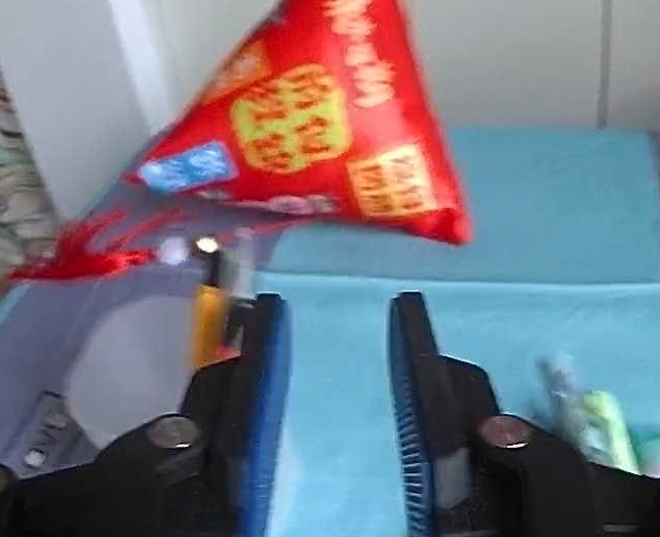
Tell me the distance from the camera to the spot at pixel (546, 230). -> about 0.381 m
Tell me the distance from the camera to the spot at pixel (260, 311). -> about 0.114 m
Tell me the distance from the camera to the spot at pixel (449, 66). -> about 0.661 m
Tell me the distance from the camera to the spot at pixel (45, 40). -> about 0.707 m
